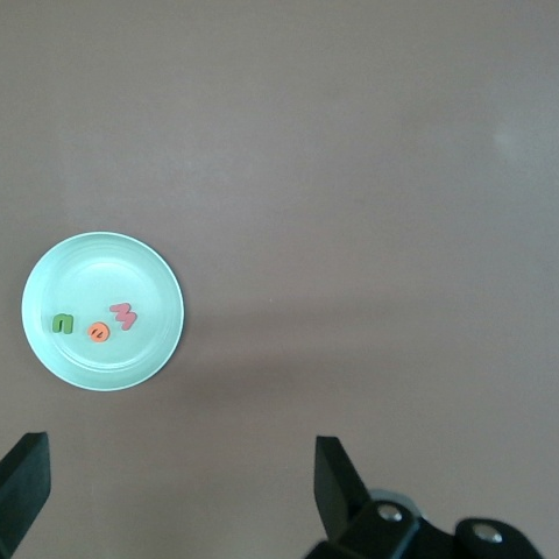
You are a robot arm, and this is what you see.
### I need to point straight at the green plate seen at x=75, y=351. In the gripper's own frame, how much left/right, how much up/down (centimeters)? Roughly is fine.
left 17 cm, down 8 cm

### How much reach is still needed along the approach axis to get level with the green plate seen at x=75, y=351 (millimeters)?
around 408 mm

